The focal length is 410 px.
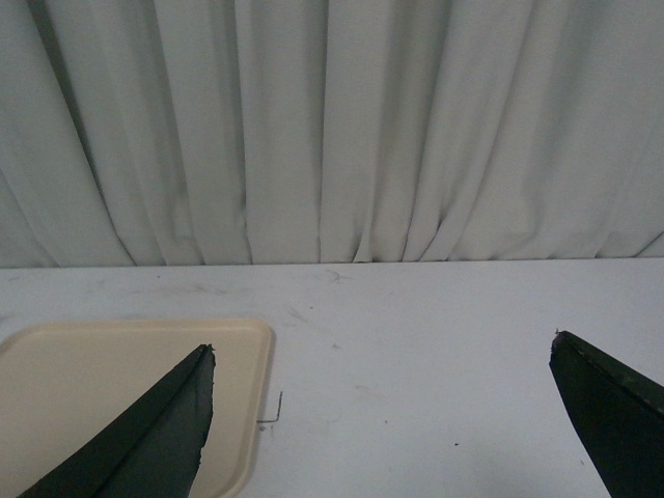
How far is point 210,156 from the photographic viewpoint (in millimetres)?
501

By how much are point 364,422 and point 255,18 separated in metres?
0.418

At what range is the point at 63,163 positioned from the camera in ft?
1.663

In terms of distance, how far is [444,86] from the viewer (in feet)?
1.532

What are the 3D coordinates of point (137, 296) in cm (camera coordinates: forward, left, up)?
(55.7, 26.4, -5.7)

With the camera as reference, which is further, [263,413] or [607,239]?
[607,239]

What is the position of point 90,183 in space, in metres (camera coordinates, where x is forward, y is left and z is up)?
(0.529, 0.312, 0.092)

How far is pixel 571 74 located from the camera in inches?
18.71

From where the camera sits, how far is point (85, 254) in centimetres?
59.9

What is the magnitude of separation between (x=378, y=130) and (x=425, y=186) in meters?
0.104

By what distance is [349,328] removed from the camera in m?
0.502

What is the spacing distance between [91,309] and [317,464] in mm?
368

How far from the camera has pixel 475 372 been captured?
0.442 metres

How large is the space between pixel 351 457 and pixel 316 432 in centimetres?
3.9

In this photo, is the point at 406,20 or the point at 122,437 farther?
the point at 406,20

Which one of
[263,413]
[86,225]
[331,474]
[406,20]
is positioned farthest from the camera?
[86,225]

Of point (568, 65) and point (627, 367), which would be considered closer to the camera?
point (627, 367)

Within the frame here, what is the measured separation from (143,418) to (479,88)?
0.494 metres

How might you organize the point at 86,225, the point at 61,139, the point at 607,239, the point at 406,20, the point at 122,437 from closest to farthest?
the point at 122,437 < the point at 406,20 < the point at 61,139 < the point at 86,225 < the point at 607,239

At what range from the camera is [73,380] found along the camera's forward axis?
17.07 inches

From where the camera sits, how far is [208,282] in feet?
1.911

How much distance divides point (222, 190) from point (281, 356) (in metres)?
0.225

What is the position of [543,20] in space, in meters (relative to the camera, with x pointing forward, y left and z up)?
(0.437, -0.225, 0.250)
